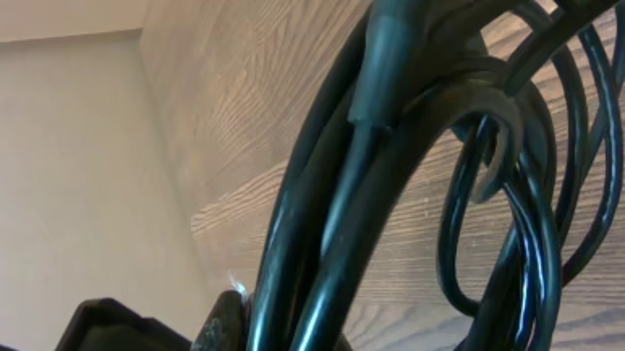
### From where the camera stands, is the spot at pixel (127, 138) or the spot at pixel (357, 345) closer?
spot at pixel (357, 345)

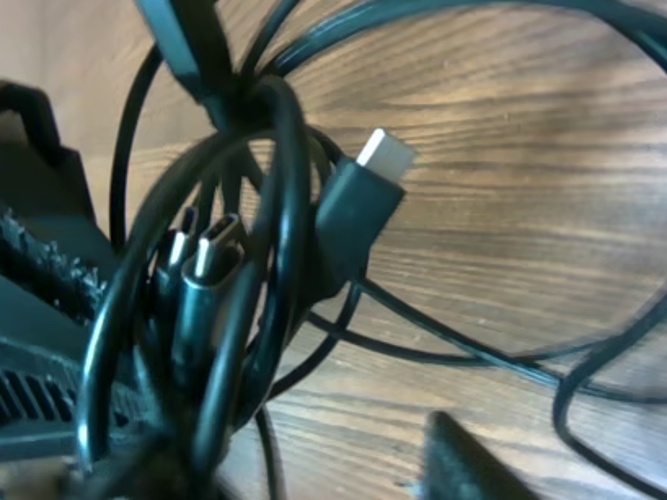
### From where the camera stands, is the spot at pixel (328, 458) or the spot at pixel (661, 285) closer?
spot at pixel (661, 285)

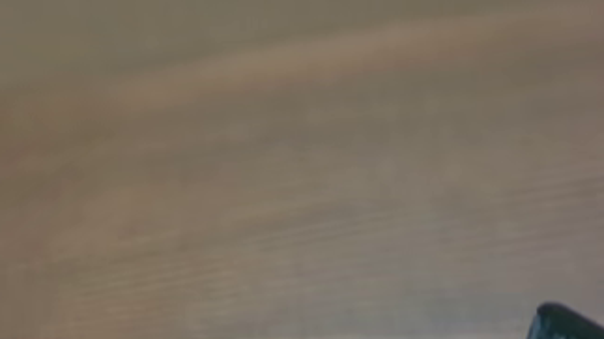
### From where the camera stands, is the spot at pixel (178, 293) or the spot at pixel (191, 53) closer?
spot at pixel (178, 293)

